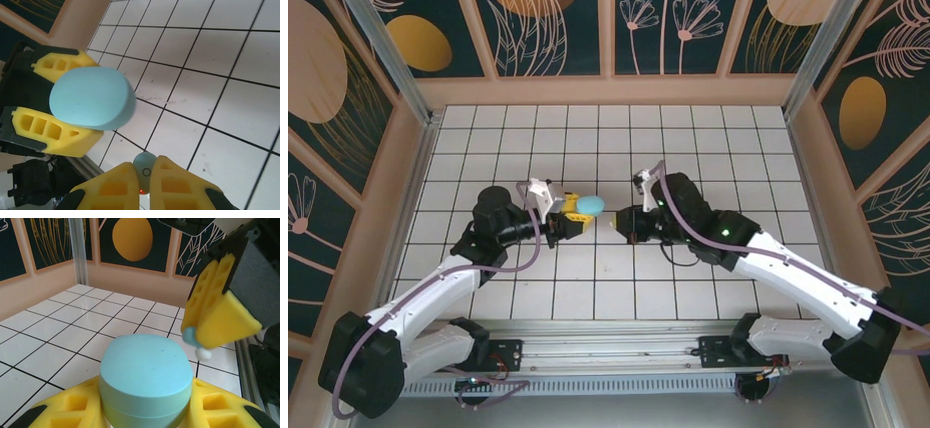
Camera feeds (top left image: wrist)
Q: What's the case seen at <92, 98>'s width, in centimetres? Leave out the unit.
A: 4.0
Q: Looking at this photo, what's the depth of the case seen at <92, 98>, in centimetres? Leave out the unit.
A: 10.4
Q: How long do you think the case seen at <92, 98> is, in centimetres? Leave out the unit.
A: 5.9
